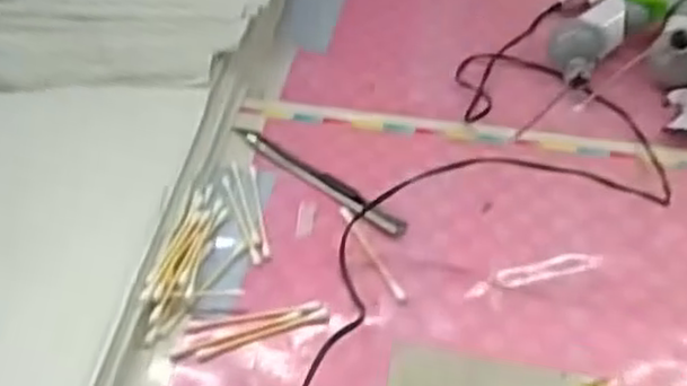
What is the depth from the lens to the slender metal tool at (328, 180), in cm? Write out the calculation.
Opposite edges: (235, 127), (404, 234)
Actual size parallel to the image plane ≈ 11.9 cm
Apparent size = √((404 - 235)² + (234 - 127)²) = 200 px
Focal length ≈ 810 px
Depth = focal length · actual size / apparent size = 810 · 11.9 / 200 = 48.2 cm
